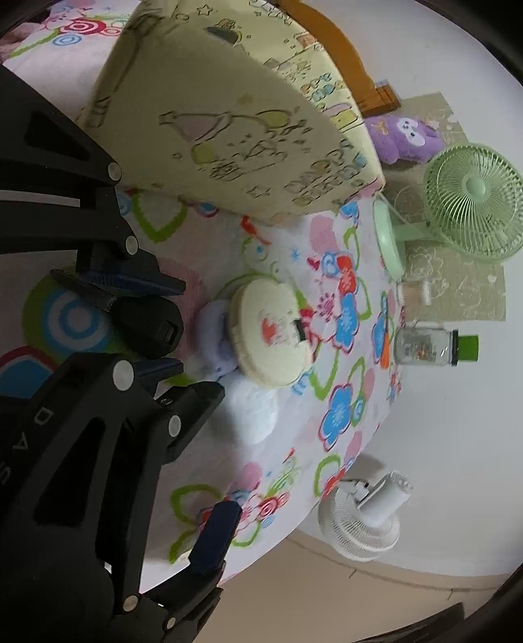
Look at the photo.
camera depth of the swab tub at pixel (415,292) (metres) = 0.427
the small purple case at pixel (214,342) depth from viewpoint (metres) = 0.139
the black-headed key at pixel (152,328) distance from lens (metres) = 0.113
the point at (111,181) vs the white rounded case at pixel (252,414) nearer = point at (111,181)
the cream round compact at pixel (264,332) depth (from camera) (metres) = 0.149
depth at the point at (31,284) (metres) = 0.083
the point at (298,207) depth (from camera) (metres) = 0.147
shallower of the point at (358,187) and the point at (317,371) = point at (358,187)
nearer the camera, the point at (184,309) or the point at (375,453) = point at (184,309)
